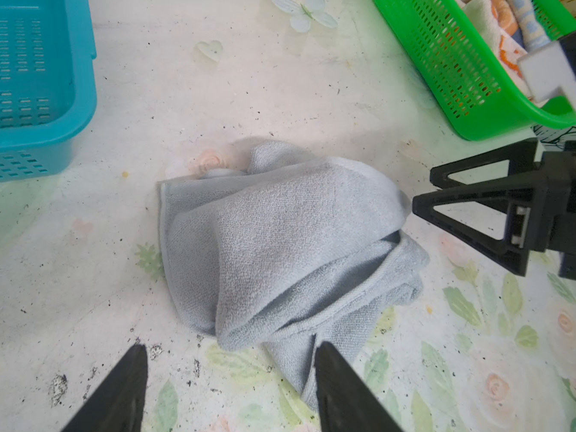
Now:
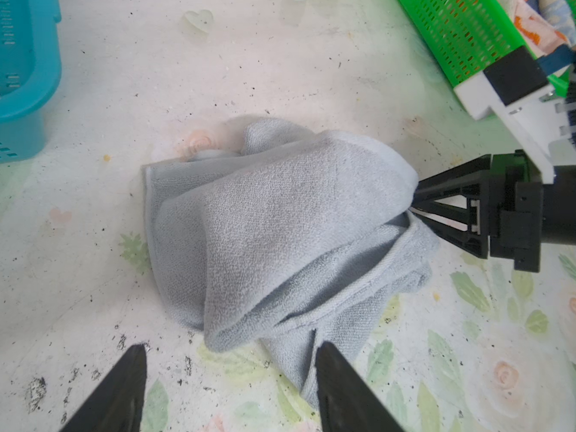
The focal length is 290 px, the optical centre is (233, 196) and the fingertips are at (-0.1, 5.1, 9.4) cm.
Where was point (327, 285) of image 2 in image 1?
[326, 294]
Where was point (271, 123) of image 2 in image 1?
[275, 145]
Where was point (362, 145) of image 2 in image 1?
[357, 171]
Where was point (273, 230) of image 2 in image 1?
[279, 242]
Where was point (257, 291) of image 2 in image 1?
[265, 295]
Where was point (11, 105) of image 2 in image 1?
[55, 130]
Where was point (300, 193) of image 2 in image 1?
[302, 210]
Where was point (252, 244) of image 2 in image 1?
[260, 254]
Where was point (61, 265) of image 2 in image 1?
[83, 271]
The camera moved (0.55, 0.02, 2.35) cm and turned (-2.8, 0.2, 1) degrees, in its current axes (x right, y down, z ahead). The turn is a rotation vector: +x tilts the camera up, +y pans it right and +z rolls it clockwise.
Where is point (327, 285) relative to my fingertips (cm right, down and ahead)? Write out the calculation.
Match in image 1: (326, 294)
Lens distortion: small
With the camera's turn undone = (326, 294) rotated by (2.8, -0.2, -1) degrees = (325, 277)
Parallax in y = 277 - 285 = -8 px, too small to triangulate
Depth by eye ≈ 20.4 cm
Right of the camera ≈ 6.7 cm
Down from the camera ≈ 5.8 cm
From the fingertips = (right, down, depth) - fingertips = (6.7, 5.8, 20.4) - (-0.1, 5.1, 9.4) = (6.8, 0.7, 11.0) cm
Would closing now pinch that exact spot? no
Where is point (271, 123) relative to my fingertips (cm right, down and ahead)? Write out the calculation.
Match in image 1: (275, 145)
Lens distortion: small
With the camera's turn undone = (275, 145) rotated by (2.8, -0.2, -1) degrees = (273, 130)
Parallax in y = 130 - 123 = 7 px, too small to triangulate
Depth by eye ≈ 29.3 cm
Right of the camera ≈ 3.9 cm
Down from the camera ≈ -7.0 cm
From the fingertips = (right, down, depth) - fingertips = (3.9, -7.0, 29.3) - (-0.1, 5.1, 9.4) = (4.0, -12.1, 19.9) cm
Would closing now pinch that exact spot? no
